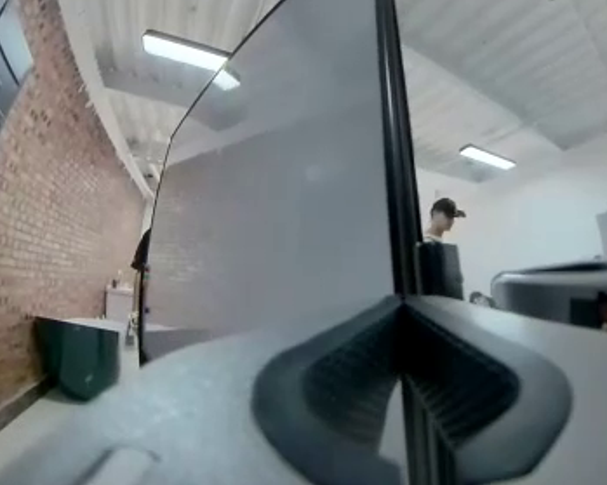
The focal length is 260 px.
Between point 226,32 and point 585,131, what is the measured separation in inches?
168.17

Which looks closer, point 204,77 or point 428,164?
point 204,77

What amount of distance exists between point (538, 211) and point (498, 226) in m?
0.640

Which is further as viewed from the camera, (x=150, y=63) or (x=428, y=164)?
(x=428, y=164)

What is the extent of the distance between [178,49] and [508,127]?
3.354 m

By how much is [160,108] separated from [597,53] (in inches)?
166.25

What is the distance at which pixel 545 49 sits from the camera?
1.066 meters

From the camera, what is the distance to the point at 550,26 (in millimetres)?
865

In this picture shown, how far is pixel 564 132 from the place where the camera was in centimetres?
208.3

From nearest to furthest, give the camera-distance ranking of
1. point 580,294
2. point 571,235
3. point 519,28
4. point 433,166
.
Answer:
point 580,294
point 519,28
point 571,235
point 433,166

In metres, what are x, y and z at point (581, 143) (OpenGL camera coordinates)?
(3.594, 1.088, -2.013)

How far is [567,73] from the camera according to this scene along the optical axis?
1205 millimetres

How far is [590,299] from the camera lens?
0.288ft

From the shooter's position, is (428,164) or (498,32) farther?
(428,164)

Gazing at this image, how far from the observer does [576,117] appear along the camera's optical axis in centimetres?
172.7

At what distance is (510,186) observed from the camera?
117.60 inches

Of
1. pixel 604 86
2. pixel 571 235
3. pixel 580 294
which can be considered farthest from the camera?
pixel 571 235

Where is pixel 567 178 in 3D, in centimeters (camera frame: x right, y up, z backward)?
(337.1, 62.8, -222.5)

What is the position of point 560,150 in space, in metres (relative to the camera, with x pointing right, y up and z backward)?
(3.421, 1.058, -2.273)

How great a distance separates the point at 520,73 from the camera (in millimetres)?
1401

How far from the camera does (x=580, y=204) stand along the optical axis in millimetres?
2097

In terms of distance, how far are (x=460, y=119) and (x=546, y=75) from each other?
1.030m

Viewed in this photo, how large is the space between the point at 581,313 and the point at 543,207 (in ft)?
12.758
